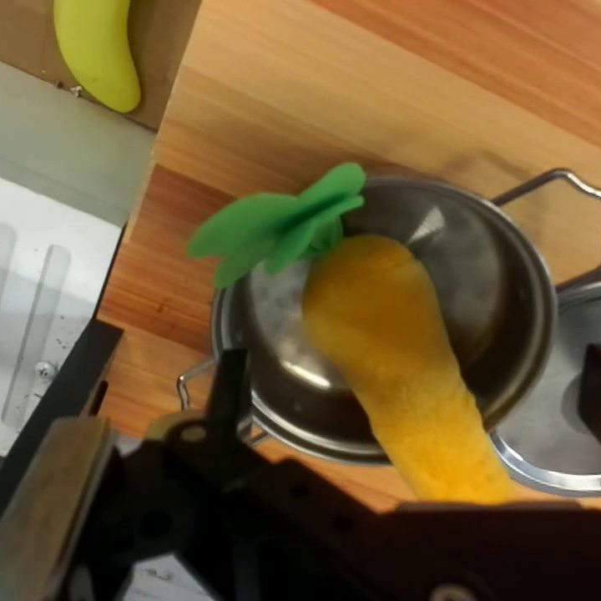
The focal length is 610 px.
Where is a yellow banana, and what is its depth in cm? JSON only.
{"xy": [101, 76], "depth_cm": 26.8}
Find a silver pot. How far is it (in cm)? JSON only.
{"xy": [487, 268], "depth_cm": 20.3}
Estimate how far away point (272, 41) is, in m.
0.18
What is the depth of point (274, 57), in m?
0.18
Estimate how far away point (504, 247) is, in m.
0.19
